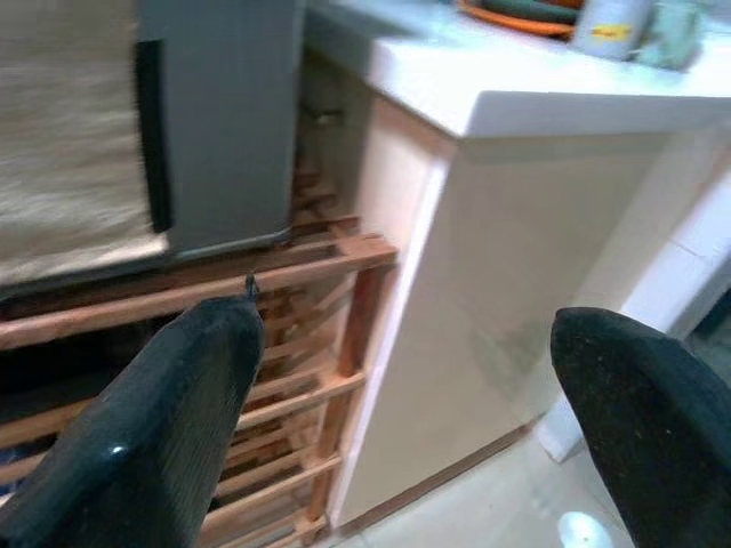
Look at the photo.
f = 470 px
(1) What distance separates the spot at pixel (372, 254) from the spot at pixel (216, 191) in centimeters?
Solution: Approximately 16.1 centimetres
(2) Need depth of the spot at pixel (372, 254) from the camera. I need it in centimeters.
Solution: Approximately 42.7 centimetres
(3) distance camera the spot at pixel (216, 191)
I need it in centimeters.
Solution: Approximately 31.2 centimetres
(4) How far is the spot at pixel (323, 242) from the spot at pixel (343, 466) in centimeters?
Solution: Approximately 41.6 centimetres
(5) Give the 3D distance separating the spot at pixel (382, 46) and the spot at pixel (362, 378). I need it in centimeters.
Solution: Approximately 36.7 centimetres
